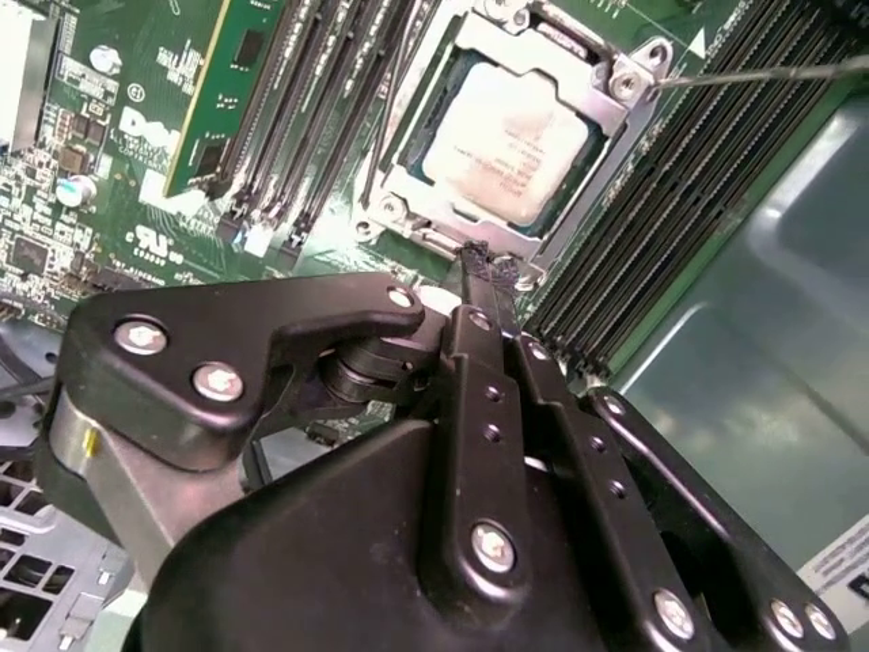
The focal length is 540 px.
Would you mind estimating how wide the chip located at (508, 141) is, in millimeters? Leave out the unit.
44
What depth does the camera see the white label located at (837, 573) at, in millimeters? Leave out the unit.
120
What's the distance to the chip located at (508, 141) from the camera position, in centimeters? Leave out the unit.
17.0
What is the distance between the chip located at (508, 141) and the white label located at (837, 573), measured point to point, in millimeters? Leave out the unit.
141
